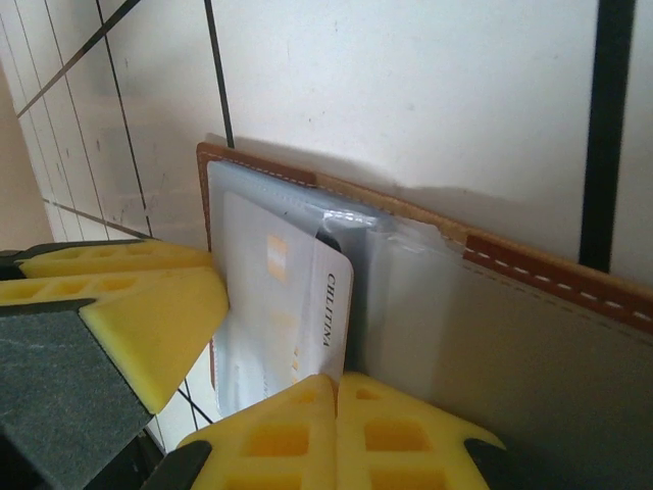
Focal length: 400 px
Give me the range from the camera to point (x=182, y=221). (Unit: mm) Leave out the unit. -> 172
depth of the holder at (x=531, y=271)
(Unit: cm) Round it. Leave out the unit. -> 6
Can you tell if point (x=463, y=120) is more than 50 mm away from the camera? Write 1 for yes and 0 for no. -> 1
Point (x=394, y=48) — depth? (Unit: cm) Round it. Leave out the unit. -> 7
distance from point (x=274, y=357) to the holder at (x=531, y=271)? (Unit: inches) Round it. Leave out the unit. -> 3
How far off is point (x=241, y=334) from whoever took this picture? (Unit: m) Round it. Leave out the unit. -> 0.14
